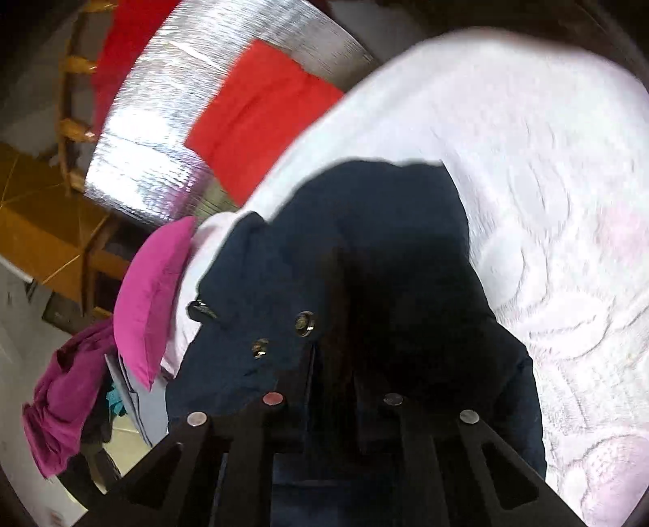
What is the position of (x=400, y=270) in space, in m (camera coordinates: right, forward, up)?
(0.032, 0.111, 0.007)

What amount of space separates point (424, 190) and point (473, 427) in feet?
0.38

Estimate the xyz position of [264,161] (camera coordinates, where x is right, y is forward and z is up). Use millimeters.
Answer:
(-151, 521, 291)

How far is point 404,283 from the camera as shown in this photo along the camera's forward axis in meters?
0.11

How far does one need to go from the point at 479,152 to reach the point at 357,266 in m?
0.13

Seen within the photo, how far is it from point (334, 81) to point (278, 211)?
63.6 cm

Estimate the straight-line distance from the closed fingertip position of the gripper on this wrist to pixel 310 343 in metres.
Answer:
0.02

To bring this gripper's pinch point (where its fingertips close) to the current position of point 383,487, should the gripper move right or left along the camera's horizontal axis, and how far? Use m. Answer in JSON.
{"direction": "right", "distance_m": 0.020}

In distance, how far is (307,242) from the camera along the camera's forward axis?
7.36 inches

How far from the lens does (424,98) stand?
8.16 inches

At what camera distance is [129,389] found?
556 mm

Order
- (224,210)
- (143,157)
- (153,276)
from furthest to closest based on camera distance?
(224,210)
(143,157)
(153,276)

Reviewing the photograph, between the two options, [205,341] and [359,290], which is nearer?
[359,290]

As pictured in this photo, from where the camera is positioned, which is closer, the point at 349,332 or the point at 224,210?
the point at 349,332

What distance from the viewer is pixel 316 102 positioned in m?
0.46

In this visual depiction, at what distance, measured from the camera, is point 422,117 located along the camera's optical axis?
0.20 meters

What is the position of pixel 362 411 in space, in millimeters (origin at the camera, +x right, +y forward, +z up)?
(11, 72, -40)

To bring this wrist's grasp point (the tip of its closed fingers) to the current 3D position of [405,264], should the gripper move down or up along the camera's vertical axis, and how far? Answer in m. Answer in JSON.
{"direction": "up", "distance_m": 0.046}

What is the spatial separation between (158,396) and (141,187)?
28.53 inches

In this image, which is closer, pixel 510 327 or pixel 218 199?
pixel 510 327

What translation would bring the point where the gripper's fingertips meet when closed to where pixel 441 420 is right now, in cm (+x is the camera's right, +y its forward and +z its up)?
(3.4, -6.6, -0.6)

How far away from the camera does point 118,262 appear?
2.260ft

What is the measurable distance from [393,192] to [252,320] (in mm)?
169

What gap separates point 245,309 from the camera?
0.25 meters

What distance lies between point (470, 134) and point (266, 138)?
49.8cm

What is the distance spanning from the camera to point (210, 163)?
612 millimetres

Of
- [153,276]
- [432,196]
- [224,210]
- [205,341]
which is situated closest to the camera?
[432,196]
